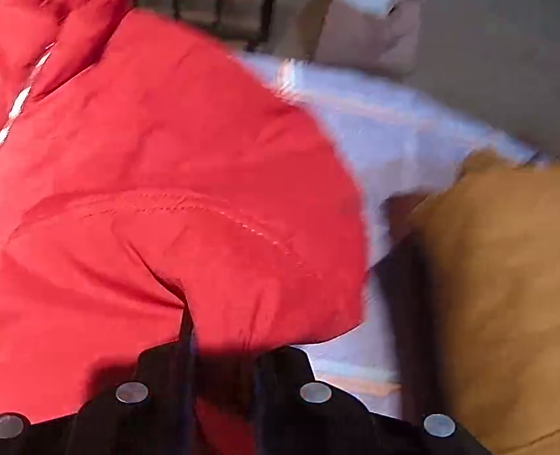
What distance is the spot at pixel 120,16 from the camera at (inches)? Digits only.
17.1
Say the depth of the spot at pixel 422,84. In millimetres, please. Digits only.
1156
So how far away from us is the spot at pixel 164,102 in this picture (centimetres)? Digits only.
41.3
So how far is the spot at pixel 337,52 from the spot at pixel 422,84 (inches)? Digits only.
11.9
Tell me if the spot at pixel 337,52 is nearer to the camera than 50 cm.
No.
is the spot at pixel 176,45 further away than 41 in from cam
No.
